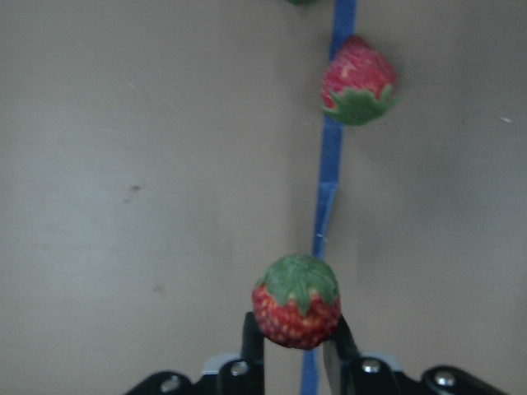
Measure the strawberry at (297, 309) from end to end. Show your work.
Real size: about 3.5 cm
Edges: (290, 255), (302, 348)
Apparent size = sqrt((302 - 290)^2 + (348 - 255)^2) = 94 px
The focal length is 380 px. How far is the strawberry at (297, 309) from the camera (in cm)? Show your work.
Distance = focal length * real size / apparent size = 380 * 3.5 / 94 = 14.1 cm
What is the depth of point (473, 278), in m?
0.199
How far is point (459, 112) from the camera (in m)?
0.181
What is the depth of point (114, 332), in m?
0.195
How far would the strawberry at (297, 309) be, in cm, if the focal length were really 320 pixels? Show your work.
Distance = focal length * real size / apparent size = 320 * 3.5 / 94 = 11.9 cm
